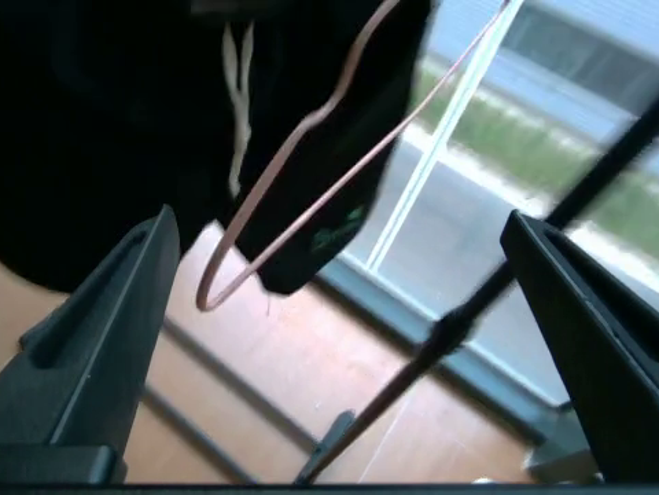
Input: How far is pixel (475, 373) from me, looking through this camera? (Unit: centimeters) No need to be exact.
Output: 128 cm
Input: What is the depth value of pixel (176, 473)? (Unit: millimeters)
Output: 976 mm
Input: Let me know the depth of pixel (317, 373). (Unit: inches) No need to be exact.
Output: 47 in
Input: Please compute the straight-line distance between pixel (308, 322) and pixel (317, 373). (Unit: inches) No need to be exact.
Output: 6 in
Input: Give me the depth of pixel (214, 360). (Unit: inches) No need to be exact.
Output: 45 in
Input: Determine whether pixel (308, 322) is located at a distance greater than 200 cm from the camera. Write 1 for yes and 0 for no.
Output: 0
